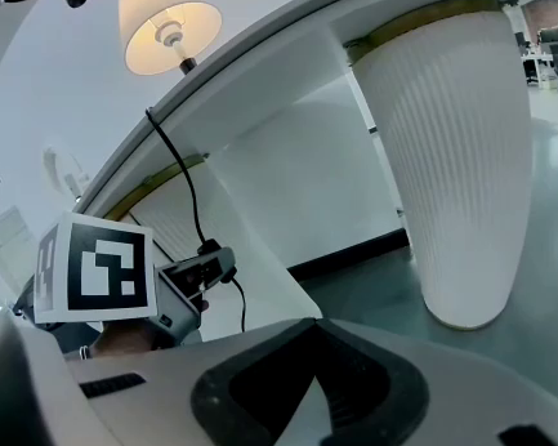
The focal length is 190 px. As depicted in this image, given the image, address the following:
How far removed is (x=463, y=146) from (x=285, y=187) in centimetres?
61.5

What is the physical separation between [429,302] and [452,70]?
1.925ft

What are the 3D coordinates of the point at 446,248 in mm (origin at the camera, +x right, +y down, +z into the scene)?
(320, 49, 290)

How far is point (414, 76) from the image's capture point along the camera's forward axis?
0.550 feet

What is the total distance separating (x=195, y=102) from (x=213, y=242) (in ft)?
0.549

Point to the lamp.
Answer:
(164, 17)

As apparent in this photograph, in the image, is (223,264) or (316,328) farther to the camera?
(223,264)

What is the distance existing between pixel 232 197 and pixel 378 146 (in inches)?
23.89

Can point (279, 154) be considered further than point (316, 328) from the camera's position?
Yes

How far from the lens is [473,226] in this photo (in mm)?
228

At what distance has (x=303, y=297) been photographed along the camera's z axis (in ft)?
2.270

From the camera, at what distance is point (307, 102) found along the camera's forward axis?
58.4cm

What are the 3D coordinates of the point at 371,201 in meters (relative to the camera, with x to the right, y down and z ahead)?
(0.362, -0.086, 0.705)

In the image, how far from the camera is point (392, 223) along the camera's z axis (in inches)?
28.74

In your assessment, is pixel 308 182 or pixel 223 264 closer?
pixel 223 264

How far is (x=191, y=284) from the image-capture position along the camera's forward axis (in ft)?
0.609

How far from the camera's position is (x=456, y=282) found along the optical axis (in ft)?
1.027

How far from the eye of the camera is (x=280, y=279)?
0.599m
